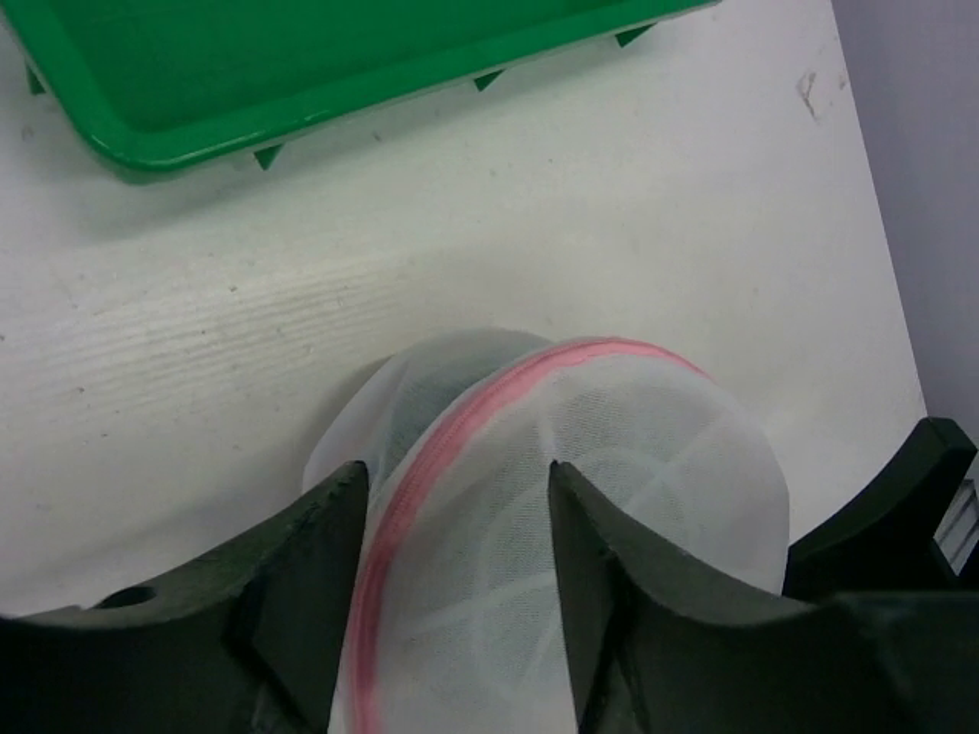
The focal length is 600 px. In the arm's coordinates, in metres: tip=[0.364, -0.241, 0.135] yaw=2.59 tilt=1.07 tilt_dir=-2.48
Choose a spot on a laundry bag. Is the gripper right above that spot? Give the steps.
Laundry bag: at (453, 646)
Where the gripper would land: (456, 469)
Error right in the picture ≈ 0.007 m
Error up in the picture ≈ -0.049 m
Picture right, in the arm's axes = (cos(yaw), sin(yaw)) = (cos(2.59), sin(2.59)) = (-0.852, 0.524)
Picture up, in the arm's axes = (-sin(yaw), cos(yaw)) = (-0.524, -0.852)
Move = error right · picture right + error up · picture up = 0.007 · (-0.852, 0.524) + (-0.049) · (-0.524, -0.852) = (0.020, 0.045) m
Goal = tip + move = (0.364, -0.241) + (0.020, 0.045) = (0.384, -0.196) m
Distance to move = √(0.020² + 0.045²) = 0.049 m
Lined up (within 0.02 m)? 0.049 ≥ 0.02, so no
